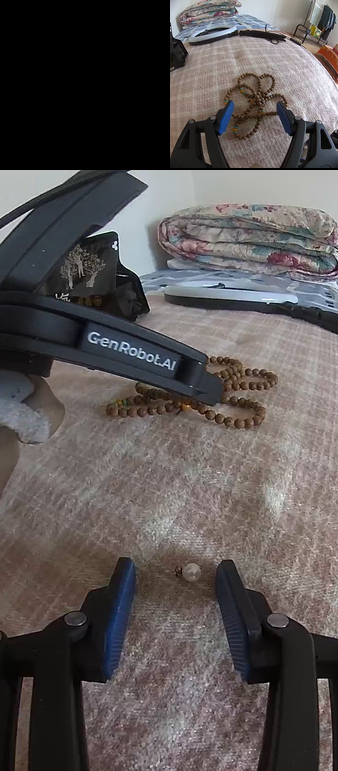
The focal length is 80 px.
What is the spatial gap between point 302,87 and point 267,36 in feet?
0.846

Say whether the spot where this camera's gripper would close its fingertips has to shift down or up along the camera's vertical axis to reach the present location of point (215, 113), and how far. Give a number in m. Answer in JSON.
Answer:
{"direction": "down", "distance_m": 0.019}

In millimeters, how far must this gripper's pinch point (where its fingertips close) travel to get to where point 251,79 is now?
49

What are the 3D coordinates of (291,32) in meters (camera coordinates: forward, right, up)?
(1.589, 0.976, 1.339)

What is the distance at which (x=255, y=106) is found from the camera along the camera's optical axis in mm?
129

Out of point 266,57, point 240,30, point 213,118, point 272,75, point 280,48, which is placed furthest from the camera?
point 240,30

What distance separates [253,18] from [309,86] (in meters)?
1.064

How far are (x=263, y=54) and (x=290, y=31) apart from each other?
2032mm

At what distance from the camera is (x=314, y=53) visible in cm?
117.2

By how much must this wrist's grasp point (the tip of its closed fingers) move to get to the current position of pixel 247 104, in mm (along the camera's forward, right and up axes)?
(2, -12, -4)

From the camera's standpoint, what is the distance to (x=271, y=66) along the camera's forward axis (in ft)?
0.646

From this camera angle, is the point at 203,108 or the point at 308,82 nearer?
the point at 203,108

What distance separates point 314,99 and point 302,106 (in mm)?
53

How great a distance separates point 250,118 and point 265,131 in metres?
0.033

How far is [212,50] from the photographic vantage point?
0.211 meters

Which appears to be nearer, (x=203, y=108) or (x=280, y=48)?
(x=203, y=108)

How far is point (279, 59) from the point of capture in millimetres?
225

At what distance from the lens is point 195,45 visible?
0.226 m

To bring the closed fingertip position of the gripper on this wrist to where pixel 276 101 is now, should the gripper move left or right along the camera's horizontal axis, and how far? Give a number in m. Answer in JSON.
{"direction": "right", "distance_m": 0.041}

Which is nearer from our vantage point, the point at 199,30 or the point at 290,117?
the point at 290,117

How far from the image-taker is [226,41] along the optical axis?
0.831 ft

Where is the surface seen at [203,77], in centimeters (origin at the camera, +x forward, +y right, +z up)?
(15.1, -11.3, 1.3)

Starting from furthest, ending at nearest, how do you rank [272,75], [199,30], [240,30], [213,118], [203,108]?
1. [199,30]
2. [240,30]
3. [272,75]
4. [203,108]
5. [213,118]

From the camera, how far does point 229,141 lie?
0.303 feet

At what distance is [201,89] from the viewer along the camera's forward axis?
134mm

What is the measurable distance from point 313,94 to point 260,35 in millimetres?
298

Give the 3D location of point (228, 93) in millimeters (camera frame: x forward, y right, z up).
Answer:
(135, -46, -16)
